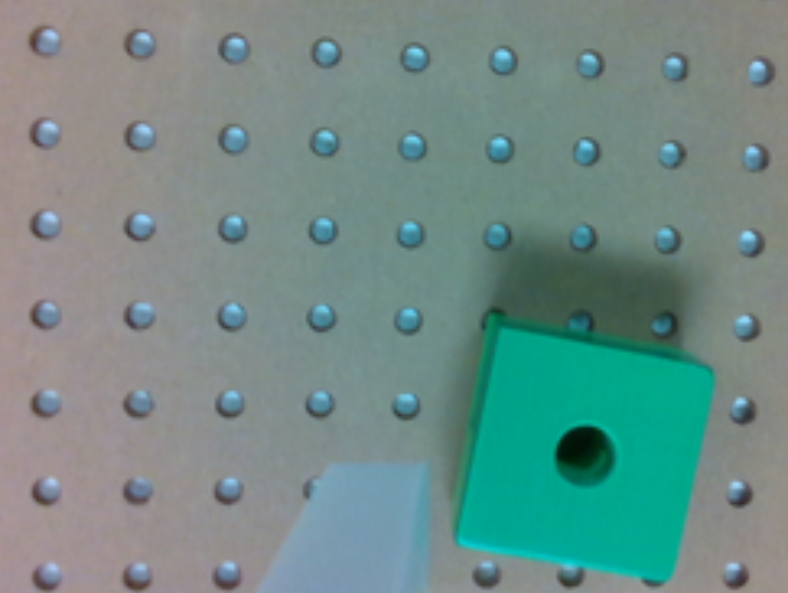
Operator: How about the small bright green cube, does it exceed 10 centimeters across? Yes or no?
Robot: no
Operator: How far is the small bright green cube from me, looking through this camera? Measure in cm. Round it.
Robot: approximately 27 centimeters
